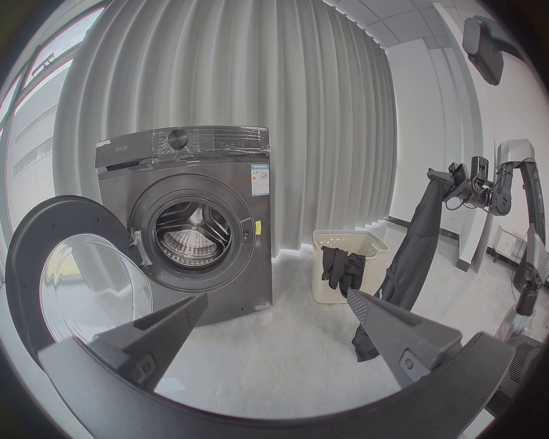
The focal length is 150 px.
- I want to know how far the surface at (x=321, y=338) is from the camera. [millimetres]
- approximately 544 mm
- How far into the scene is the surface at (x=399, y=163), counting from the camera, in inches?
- approximately 68.7 in
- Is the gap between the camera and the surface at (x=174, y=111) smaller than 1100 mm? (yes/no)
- yes
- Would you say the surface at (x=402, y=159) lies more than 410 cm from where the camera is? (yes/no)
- no
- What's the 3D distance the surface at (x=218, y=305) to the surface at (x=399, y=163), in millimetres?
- approximately 2727 mm
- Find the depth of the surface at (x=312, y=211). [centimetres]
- approximately 125.2 cm
